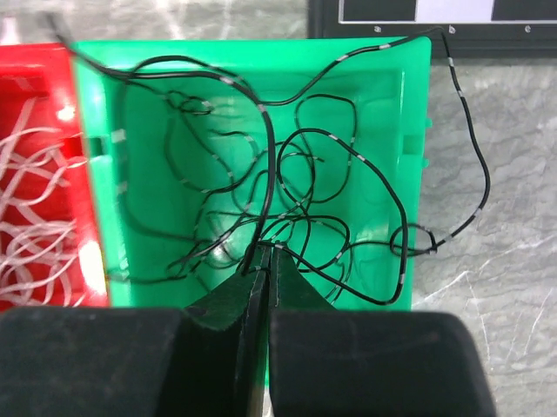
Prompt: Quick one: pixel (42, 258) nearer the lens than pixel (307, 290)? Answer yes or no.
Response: No

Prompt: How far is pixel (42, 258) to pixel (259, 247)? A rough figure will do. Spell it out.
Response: One hundred forty-nine millimetres

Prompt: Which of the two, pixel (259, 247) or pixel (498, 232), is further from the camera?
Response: Pixel (498, 232)

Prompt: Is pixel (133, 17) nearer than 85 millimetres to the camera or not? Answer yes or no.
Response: No

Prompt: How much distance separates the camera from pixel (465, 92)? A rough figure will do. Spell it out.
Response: One hundred eighty-eight millimetres

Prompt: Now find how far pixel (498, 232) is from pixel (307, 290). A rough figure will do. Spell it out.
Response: One hundred seventy millimetres

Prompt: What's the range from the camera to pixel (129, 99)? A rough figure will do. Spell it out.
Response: One hundred twenty-nine millimetres

